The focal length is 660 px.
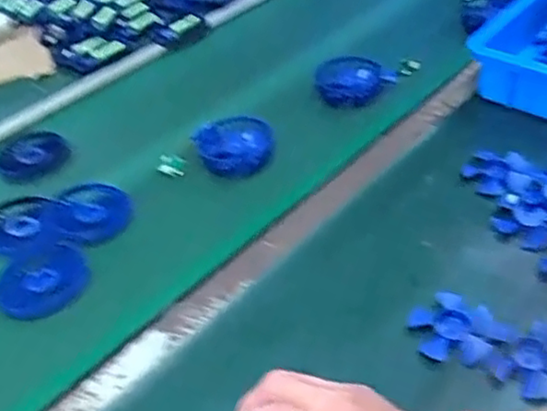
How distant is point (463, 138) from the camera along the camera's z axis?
77.0 centimetres

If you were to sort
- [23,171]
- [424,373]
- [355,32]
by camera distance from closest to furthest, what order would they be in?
[424,373]
[23,171]
[355,32]

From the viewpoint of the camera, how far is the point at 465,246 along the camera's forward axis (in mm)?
652

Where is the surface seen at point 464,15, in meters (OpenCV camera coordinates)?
(0.294, -0.292, 0.973)

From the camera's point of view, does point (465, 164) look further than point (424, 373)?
Yes

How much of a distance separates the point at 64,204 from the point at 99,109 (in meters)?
0.21

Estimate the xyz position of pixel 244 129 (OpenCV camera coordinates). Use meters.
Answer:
(-0.035, -0.092, 0.793)

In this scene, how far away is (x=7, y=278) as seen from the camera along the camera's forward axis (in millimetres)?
669

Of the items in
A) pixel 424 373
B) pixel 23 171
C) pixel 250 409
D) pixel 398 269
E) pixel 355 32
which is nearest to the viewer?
pixel 250 409

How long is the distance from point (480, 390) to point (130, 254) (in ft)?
1.22

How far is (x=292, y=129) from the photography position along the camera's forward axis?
794 mm

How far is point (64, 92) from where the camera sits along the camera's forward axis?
36.96 inches

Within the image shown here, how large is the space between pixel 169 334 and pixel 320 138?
0.32 metres

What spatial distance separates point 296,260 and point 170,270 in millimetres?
151

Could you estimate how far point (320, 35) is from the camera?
3.333ft

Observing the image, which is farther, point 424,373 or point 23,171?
point 23,171

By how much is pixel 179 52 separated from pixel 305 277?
52.7 centimetres

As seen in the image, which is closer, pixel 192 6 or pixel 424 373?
pixel 424 373

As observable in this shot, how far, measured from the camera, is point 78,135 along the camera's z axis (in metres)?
0.86

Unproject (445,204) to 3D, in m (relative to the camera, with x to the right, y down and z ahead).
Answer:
(0.182, -0.002, 0.688)

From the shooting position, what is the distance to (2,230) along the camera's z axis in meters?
0.73

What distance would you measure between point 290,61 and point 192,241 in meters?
0.41

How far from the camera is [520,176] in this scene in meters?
0.69
